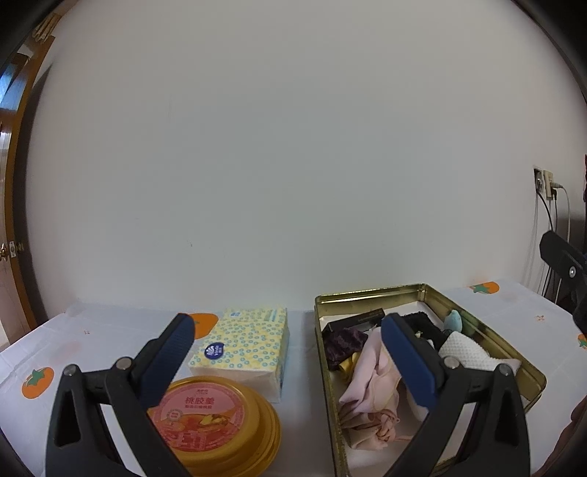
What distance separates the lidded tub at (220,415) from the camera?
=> 12.9 cm.
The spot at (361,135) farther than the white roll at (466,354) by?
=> 15.2 cm.
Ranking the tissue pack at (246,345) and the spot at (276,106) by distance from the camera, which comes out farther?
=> The spot at (276,106).
